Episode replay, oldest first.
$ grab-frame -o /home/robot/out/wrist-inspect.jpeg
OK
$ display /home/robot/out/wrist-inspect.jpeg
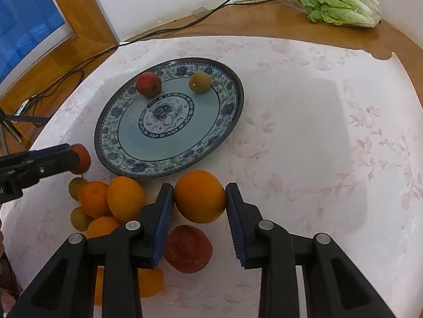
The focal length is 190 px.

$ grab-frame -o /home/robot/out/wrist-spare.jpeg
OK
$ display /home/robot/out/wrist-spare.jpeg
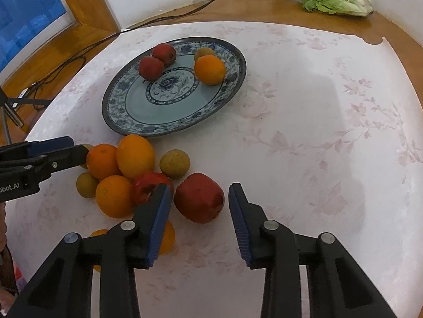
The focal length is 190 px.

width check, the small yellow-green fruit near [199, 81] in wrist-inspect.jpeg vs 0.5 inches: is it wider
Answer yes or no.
Yes
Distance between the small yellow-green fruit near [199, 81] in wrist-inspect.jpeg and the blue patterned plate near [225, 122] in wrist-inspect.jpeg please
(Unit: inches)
2.4 inches
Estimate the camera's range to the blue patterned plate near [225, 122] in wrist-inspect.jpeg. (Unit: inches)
7.1 inches
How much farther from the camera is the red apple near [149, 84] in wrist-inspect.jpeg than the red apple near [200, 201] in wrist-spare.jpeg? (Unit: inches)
4.3 inches
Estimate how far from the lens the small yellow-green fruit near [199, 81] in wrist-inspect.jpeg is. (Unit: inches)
8.2 inches
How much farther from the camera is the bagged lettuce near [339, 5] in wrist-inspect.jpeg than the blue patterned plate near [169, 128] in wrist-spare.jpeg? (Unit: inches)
2.8 inches
